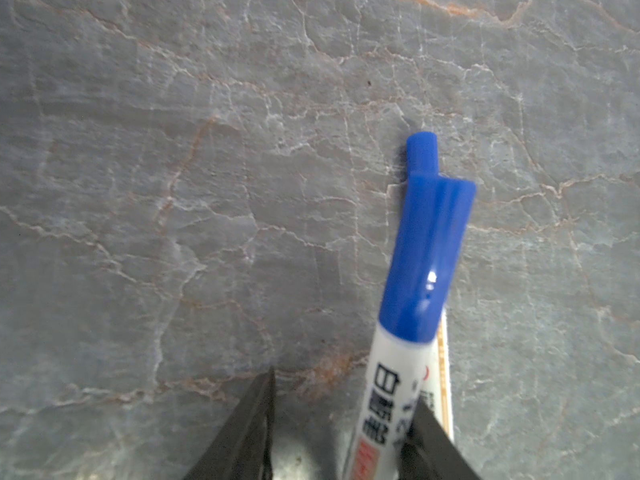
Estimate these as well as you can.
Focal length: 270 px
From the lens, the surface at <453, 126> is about 5.2 inches away.
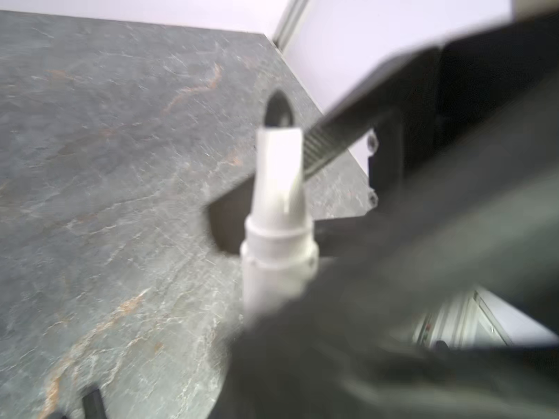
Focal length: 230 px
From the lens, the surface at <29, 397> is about 7.2 inches away.
